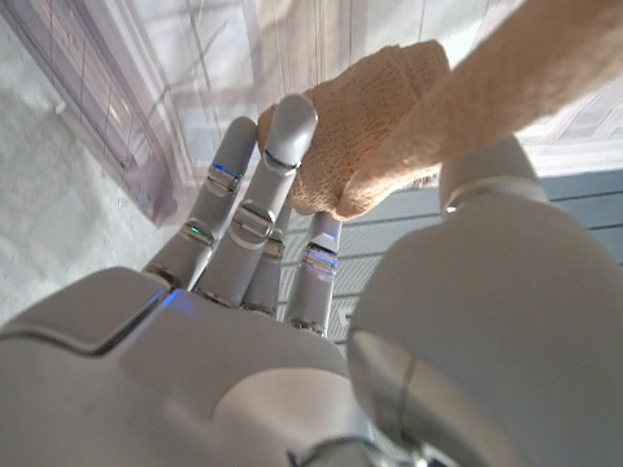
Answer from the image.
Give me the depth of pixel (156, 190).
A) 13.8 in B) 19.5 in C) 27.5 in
C
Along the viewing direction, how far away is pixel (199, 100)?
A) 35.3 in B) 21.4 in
B
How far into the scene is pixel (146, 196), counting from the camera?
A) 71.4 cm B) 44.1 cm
A
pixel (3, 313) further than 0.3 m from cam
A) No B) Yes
B
